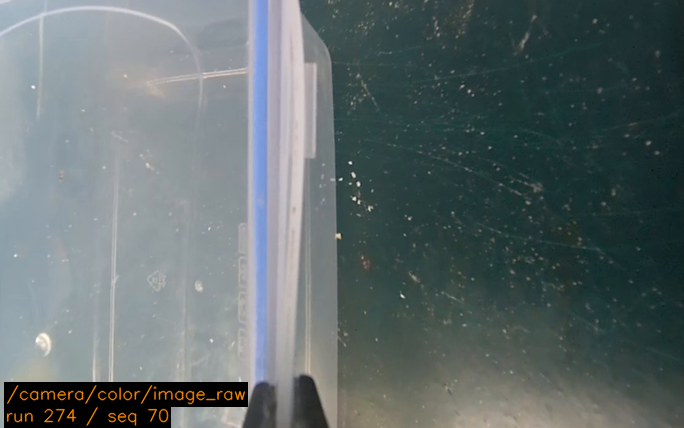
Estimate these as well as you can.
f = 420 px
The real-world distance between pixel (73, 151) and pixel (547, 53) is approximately 0.171 meters.
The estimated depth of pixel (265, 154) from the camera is 0.095 meters.
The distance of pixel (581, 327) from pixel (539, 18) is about 0.095 meters.
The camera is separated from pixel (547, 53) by 0.150 meters.
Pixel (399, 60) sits 0.168 meters from the camera.
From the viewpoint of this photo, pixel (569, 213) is 0.150 meters away.
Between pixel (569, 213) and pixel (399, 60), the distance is 0.077 meters.
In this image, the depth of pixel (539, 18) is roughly 0.150 meters.
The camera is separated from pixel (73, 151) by 0.141 meters.
